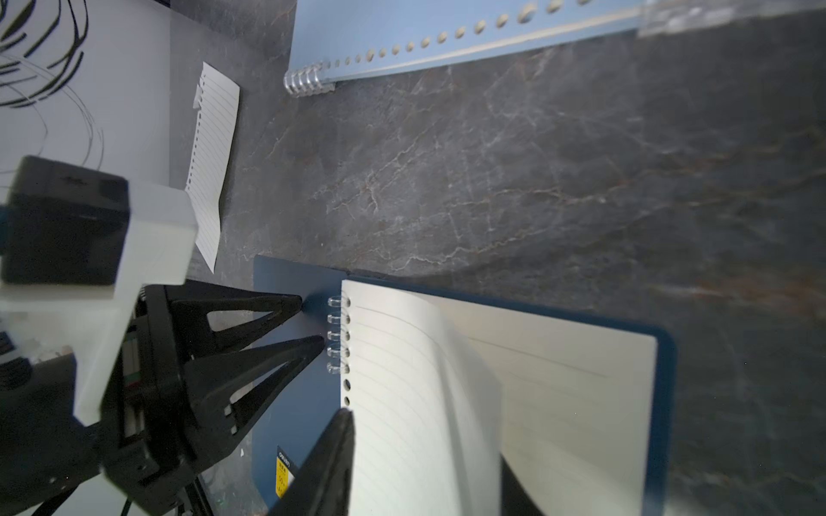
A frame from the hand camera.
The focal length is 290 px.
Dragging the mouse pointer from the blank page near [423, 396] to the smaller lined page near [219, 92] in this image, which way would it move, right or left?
Left
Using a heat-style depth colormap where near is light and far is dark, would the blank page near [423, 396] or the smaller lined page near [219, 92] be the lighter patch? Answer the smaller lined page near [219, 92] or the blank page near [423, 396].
The blank page
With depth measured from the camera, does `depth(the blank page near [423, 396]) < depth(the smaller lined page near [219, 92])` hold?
Yes
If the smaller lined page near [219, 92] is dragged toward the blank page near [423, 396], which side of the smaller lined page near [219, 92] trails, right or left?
Left
